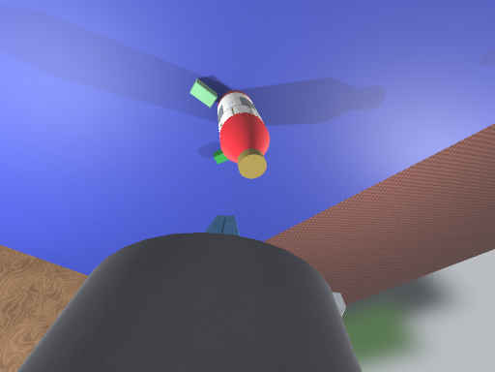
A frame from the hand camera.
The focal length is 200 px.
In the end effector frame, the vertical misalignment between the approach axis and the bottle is 0.5 in up.
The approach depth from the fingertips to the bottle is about 5.3 in.
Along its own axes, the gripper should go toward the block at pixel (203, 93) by 2.1 in left and 1.7 in up.
